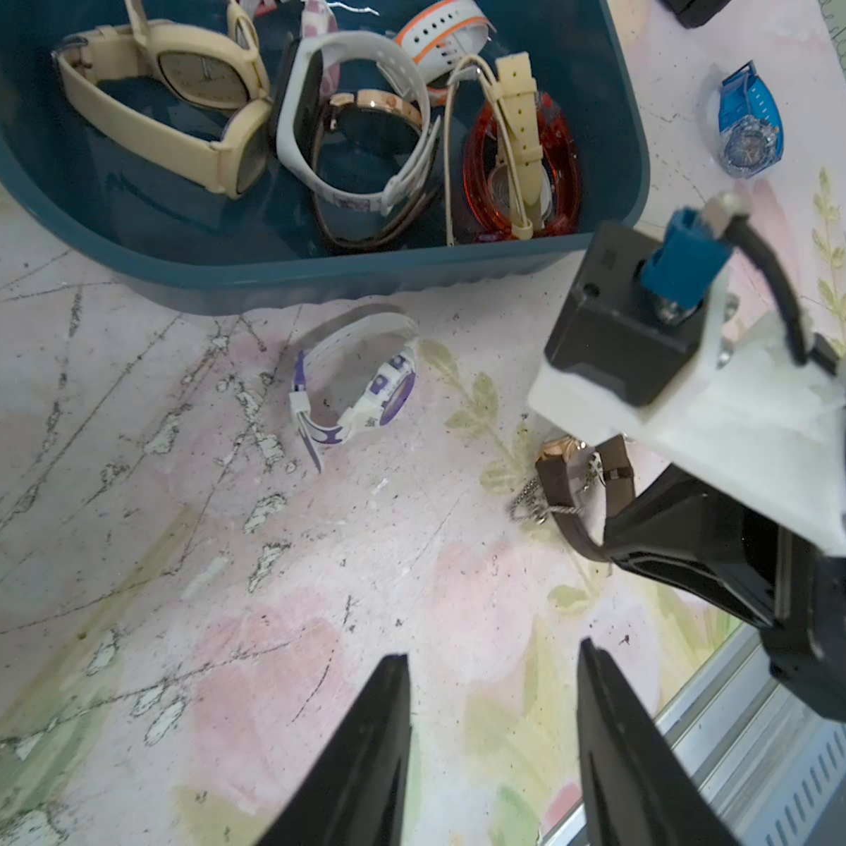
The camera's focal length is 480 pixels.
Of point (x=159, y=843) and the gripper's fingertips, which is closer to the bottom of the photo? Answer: Point (x=159, y=843) is nearer the bottom of the photo than the gripper's fingertips.
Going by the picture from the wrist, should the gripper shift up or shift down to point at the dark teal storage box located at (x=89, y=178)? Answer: Move up in the image.
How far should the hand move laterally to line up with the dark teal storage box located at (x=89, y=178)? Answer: My estimate is 151 millimetres left.
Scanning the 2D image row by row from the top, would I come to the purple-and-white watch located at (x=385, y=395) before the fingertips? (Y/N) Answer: Y.
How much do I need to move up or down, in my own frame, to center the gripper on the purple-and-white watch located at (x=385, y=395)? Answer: Should be 7 millimetres up.
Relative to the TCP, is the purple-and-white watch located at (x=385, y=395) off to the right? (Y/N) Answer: N
